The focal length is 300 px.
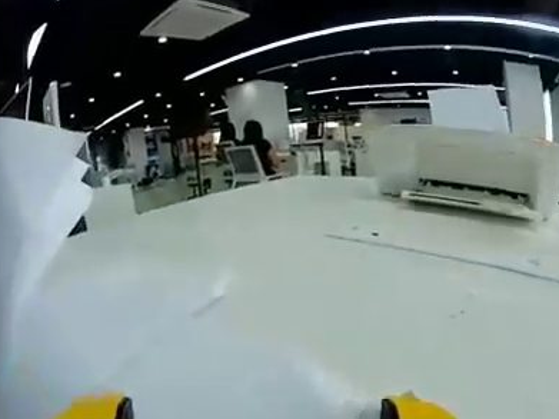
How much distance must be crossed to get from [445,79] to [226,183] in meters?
4.807

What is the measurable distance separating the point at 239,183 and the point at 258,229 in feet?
9.265

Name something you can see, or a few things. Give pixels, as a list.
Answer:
- white table [541, 333]

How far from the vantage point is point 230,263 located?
298mm

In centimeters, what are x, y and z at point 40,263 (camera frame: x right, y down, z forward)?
(-10.1, 1.8, 9.7)

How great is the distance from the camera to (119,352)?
156mm

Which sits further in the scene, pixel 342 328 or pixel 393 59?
pixel 393 59

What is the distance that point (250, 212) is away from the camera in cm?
52.8

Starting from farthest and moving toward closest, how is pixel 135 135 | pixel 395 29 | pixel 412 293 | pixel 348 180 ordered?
pixel 135 135 → pixel 395 29 → pixel 348 180 → pixel 412 293

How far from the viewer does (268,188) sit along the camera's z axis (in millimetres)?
816

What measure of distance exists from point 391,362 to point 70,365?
0.644ft

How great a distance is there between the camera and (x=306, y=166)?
3.688 meters

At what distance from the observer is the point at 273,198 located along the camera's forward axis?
2.153 ft

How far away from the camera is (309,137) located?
11.756 ft

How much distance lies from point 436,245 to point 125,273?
0.350 metres

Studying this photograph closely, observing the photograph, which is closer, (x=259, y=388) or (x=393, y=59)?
(x=259, y=388)

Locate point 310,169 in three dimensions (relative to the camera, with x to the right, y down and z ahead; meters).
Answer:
(0.392, -0.505, 3.738)

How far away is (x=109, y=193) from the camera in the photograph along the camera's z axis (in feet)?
6.013
